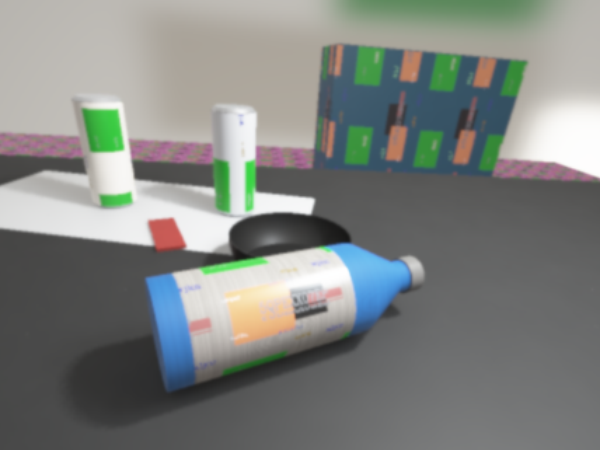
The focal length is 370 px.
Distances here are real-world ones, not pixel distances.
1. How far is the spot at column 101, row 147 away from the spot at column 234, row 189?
Approximately 16.3 cm
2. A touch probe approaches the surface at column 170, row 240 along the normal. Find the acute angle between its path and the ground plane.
Approximately 89 deg
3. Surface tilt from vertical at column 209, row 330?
Approximately 31 deg
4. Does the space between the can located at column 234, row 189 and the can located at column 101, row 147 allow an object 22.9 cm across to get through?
No
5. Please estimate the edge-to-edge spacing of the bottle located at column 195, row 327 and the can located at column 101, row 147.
Approximately 28.4 cm
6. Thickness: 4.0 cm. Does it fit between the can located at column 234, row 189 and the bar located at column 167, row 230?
Yes
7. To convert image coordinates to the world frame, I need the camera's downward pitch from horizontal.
Approximately 23 deg
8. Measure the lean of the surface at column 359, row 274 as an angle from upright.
Approximately 51 deg
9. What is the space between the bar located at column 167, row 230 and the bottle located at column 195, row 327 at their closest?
Approximately 14.7 cm
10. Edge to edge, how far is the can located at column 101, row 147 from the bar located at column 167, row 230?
Approximately 6.0 cm
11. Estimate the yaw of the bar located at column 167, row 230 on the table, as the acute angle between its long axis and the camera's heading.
Approximately 27 deg
